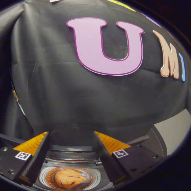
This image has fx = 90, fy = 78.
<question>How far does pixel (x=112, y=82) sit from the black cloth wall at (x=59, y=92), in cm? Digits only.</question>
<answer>22.2</answer>
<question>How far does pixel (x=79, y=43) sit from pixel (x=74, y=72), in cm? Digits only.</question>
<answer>12.6</answer>
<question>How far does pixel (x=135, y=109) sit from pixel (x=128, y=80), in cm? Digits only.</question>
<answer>17.9</answer>
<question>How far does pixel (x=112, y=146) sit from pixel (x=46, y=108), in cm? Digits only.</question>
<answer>33.7</answer>
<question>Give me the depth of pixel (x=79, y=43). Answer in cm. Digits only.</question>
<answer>25.4</answer>
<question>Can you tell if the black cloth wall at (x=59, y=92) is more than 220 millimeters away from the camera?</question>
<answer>yep</answer>
